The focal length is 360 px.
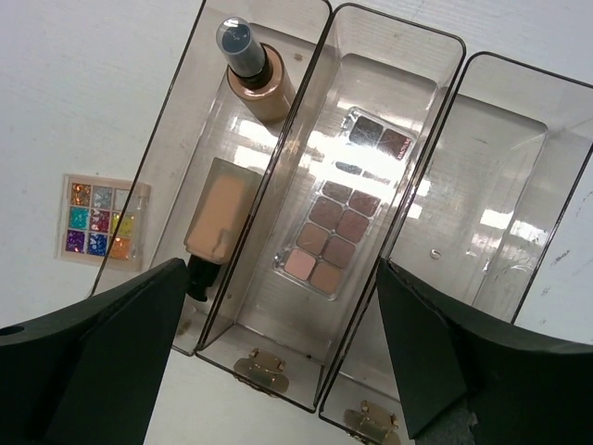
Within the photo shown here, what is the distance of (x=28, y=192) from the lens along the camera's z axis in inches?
12.06

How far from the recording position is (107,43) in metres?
0.293

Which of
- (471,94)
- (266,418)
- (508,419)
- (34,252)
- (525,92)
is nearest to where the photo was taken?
(508,419)

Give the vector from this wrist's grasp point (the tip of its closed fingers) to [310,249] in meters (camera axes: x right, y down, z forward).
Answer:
(0.017, 0.000, 0.121)

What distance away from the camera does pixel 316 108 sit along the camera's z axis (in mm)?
264

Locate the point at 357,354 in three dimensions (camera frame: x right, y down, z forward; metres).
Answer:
(0.045, 0.094, 0.268)

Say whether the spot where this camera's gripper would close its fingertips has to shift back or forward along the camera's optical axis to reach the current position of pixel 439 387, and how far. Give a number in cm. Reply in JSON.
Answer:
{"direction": "back", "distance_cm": 6.3}

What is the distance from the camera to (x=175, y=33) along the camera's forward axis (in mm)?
285

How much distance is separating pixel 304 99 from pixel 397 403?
0.217 metres

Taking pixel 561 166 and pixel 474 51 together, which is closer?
pixel 561 166

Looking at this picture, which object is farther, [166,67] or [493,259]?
[166,67]

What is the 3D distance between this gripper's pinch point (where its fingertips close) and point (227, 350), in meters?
0.114

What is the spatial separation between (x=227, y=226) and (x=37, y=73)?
22.2cm

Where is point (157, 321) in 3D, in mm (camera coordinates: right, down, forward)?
(-46, 31, 120)

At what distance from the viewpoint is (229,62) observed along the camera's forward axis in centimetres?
19.0

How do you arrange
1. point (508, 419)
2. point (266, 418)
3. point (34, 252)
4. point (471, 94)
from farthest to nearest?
point (34, 252) > point (266, 418) > point (471, 94) > point (508, 419)

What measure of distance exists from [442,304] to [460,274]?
0.178 metres

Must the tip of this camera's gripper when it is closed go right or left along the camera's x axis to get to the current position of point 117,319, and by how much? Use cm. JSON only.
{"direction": "left", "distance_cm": 4.0}

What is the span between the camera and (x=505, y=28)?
0.250 m

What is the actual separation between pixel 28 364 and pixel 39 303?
0.302m

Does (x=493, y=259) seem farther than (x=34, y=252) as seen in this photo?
No

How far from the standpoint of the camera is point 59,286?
11.94 inches

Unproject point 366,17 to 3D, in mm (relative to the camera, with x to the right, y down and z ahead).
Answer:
(40, -122, 209)

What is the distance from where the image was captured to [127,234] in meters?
0.289

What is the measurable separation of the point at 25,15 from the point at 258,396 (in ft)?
1.210

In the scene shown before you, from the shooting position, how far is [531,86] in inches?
8.25

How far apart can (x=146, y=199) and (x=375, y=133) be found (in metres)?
0.184
